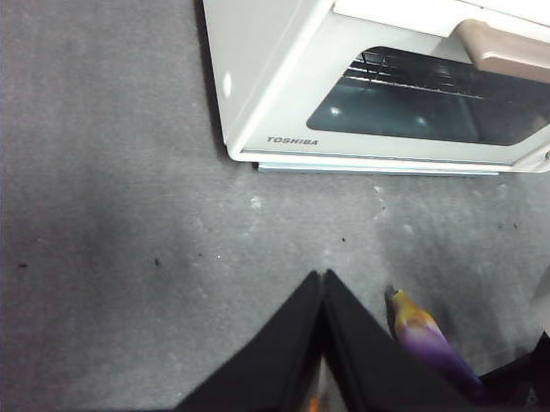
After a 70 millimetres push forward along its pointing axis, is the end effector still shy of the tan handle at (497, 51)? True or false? true
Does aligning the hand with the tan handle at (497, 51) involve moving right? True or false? true
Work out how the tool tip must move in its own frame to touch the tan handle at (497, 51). 90 millimetres to the right / 48 millimetres up / 138 millimetres forward
